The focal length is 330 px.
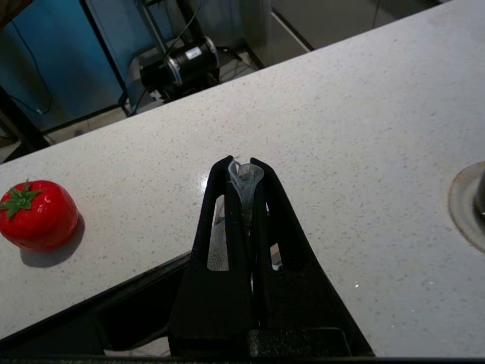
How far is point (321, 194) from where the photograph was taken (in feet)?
1.213

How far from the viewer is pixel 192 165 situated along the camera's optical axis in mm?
406

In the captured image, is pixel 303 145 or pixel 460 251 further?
pixel 303 145

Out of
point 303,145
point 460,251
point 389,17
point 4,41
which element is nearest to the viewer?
point 460,251

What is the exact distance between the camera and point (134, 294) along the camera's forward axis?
0.236 meters

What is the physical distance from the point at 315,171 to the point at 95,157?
28.3 cm

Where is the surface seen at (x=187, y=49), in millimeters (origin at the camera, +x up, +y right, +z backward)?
(473, -198, -1160)

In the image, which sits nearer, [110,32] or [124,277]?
[124,277]

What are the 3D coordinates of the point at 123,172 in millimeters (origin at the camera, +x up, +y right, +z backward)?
(13, -153, -409)

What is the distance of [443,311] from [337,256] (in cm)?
9.7

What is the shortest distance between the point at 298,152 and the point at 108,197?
23.8 centimetres

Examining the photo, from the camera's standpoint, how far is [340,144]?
40.4cm

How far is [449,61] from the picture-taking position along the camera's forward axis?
45.1 cm

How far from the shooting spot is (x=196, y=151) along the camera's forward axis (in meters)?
0.418

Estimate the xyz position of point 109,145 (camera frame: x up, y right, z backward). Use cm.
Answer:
(5.0, -18.3, -43.6)

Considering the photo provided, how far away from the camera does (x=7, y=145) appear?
1529mm

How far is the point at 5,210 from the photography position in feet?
1.041

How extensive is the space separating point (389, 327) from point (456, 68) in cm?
34.3

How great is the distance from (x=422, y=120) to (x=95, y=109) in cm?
158.6

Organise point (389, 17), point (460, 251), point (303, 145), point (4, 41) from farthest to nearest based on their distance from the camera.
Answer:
1. point (4, 41)
2. point (389, 17)
3. point (303, 145)
4. point (460, 251)

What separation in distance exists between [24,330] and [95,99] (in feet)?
4.955

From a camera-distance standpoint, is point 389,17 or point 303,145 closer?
point 303,145

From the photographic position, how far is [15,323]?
0.311m
